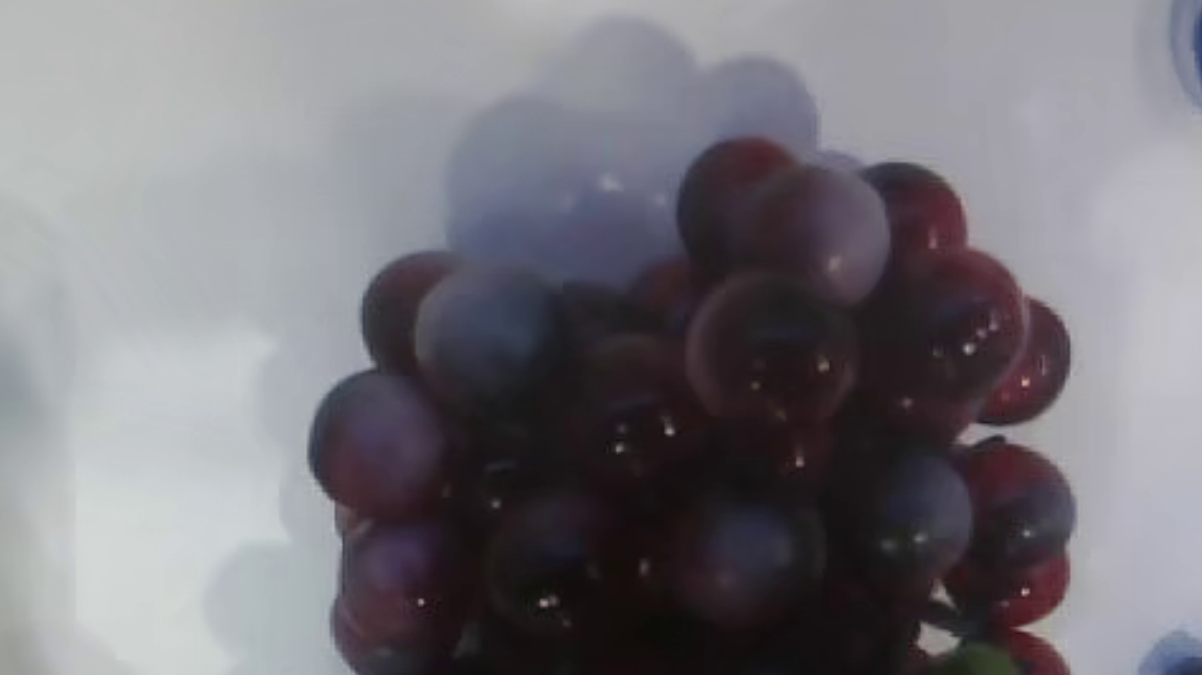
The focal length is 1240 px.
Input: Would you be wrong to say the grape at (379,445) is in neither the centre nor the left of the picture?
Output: yes
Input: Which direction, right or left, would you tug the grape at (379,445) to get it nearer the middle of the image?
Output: right
